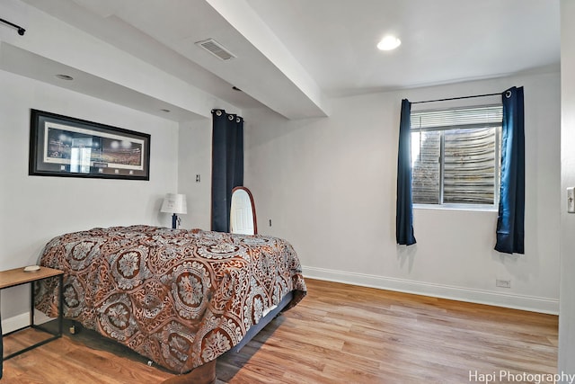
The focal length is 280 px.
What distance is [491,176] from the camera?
328 centimetres

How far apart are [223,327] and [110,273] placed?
41.5 inches

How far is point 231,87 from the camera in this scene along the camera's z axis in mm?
3588

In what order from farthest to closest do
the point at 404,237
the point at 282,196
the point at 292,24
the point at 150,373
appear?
1. the point at 282,196
2. the point at 404,237
3. the point at 292,24
4. the point at 150,373

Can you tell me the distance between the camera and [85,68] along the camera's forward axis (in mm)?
2398

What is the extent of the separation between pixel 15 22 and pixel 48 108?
833 mm

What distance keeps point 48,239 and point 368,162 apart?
3.64m

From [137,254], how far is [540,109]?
4.19 metres

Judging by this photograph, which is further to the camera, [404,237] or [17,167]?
[404,237]

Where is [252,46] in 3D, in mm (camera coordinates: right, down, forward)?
(-265, -1086, 2066)

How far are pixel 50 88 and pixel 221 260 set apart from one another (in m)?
2.44

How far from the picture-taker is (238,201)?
4.29 m

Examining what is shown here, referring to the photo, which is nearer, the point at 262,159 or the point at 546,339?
the point at 546,339

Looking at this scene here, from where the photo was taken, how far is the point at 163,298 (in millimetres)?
1877

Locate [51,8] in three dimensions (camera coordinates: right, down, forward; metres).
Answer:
(-1.76, -1.37, 2.06)

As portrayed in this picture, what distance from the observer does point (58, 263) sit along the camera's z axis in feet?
7.79

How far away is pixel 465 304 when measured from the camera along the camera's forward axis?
316 cm

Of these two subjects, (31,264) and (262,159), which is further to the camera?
(262,159)

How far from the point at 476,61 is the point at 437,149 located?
1.06 metres

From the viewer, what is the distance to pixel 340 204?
388 centimetres

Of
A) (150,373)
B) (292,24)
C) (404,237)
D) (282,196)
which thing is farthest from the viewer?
(282,196)

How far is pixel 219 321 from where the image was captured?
1688 mm

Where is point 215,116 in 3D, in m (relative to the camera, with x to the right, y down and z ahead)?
(-1.02, -1.07, 3.92)
